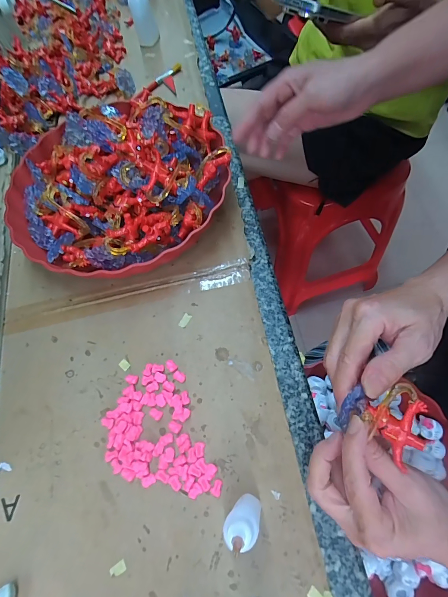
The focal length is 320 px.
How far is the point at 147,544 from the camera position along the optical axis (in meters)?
0.259

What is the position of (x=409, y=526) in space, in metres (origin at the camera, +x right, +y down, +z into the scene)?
(0.121, 0.149, 0.201)

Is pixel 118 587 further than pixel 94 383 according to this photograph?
No

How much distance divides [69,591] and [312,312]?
91.8 centimetres

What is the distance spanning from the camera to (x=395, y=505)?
21.0 centimetres

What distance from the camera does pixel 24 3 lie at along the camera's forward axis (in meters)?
0.540

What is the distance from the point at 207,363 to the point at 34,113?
16.77 inches

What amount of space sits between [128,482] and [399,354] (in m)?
0.246

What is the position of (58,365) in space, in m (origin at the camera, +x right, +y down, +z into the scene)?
(-0.167, 0.068, 0.327)

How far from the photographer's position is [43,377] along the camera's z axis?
0.324 meters

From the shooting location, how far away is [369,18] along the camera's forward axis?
37.7 cm

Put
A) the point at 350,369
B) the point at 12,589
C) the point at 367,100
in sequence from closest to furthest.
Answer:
the point at 350,369
the point at 12,589
the point at 367,100

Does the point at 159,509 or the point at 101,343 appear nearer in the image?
the point at 159,509

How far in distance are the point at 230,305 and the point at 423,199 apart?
1177 mm

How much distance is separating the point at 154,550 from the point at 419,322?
27.2 centimetres

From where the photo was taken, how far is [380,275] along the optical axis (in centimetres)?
106.9

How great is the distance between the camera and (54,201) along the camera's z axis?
0.342 meters

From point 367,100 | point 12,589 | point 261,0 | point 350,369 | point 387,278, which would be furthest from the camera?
point 387,278

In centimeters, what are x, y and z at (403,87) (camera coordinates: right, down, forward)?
(17.3, -20.2, 29.4)

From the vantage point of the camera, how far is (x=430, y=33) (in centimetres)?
26.8

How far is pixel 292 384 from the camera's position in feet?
0.992

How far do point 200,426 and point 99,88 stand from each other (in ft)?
1.641

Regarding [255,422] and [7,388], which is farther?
[7,388]
